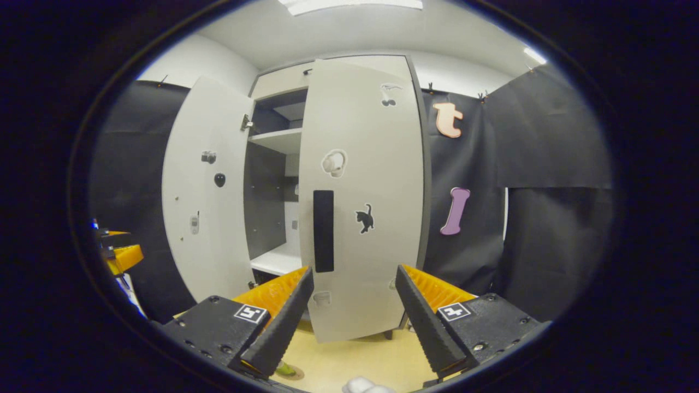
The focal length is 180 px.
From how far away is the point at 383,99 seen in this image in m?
0.32

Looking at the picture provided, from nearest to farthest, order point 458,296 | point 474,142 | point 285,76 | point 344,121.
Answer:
point 458,296 → point 344,121 → point 285,76 → point 474,142

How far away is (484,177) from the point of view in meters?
0.79

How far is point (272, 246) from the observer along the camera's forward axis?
0.60 meters

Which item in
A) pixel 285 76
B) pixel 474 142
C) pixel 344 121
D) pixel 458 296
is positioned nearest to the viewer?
pixel 458 296

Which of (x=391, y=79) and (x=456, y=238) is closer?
(x=391, y=79)

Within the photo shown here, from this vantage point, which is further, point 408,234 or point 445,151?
point 445,151

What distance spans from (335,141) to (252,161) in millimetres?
331

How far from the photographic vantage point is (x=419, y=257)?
0.35m

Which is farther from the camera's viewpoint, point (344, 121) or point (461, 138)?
point (461, 138)

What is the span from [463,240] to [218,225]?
111.0 cm

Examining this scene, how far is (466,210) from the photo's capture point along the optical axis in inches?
32.23

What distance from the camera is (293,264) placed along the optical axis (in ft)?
1.70

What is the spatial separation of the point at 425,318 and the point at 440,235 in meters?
0.91

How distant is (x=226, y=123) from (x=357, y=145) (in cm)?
35.5

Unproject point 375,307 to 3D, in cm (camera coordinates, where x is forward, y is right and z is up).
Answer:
(34.3, 6.1, -28.9)

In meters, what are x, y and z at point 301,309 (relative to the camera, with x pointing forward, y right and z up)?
(0.104, -0.036, -0.092)

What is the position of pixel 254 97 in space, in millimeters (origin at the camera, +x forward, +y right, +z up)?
(405, -307, 377)

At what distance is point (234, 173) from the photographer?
0.40m

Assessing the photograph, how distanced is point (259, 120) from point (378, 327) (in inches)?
31.38

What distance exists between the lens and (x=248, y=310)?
63 mm

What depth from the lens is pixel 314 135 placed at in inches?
10.91

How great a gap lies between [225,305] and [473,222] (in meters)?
1.08
